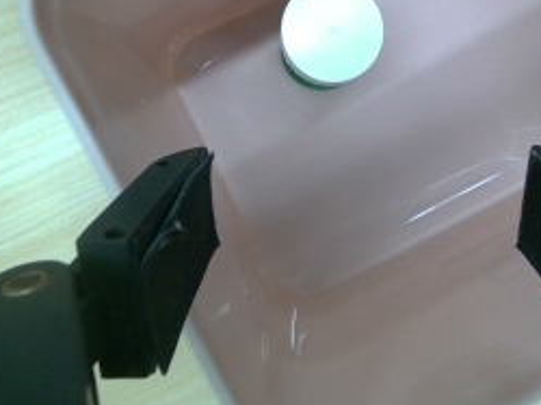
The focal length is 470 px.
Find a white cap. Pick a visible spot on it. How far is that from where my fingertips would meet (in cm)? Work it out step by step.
Where the fingertips would meet: pixel (362, 178), depth: about 11.4 cm
White cap: pixel (330, 31), depth: about 18.0 cm
Ahead = object depth - fingertip depth = 18.0 - 11.4 = 6.6 cm
Right of the fingertips: about -0.7 cm
Down from the fingertips: about -5.2 cm
Distance = sqrt(ahead^2 + right^2 + down^2) = sqrt(6.6^2 + (-0.7)^2 + (-5.2)^2) = 8.4 cm
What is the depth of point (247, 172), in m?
0.235
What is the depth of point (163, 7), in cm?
18.8
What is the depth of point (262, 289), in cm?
23.2
